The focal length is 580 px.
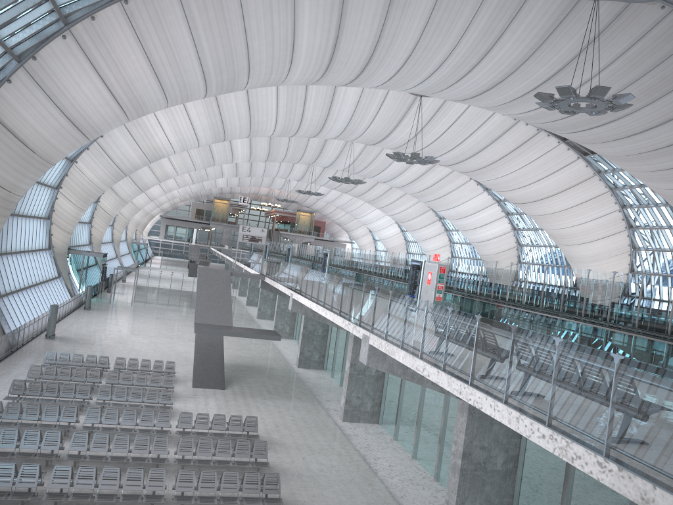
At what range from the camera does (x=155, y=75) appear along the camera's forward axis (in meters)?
26.0

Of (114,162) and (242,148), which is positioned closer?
(114,162)

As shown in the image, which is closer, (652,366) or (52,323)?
(652,366)

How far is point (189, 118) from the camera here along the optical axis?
4254cm

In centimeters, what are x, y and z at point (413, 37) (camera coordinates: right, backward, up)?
(365, -2755, 1017)

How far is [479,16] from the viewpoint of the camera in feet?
87.0

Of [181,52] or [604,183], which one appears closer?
[181,52]

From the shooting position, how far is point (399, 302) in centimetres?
1194

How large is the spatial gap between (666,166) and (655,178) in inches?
92.9

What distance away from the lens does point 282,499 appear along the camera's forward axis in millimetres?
15542

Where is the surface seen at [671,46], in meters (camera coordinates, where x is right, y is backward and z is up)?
(15.97, -27.80, 9.83)

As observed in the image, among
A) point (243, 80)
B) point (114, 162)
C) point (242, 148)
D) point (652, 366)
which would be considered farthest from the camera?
point (242, 148)

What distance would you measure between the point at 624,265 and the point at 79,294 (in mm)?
47299

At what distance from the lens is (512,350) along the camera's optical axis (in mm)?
7761

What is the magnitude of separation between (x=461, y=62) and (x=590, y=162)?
2297 cm

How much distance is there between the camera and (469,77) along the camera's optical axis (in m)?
31.3

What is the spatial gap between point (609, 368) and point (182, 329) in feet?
124

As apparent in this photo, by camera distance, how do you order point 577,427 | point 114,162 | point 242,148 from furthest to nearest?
point 242,148 > point 114,162 > point 577,427

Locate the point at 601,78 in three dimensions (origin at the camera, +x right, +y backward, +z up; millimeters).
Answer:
(13727, -30168, 8998)

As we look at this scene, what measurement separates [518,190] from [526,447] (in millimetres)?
42200

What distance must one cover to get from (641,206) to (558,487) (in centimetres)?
4170

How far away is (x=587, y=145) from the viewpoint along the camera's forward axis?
39.2m

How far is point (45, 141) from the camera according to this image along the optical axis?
26.1 meters
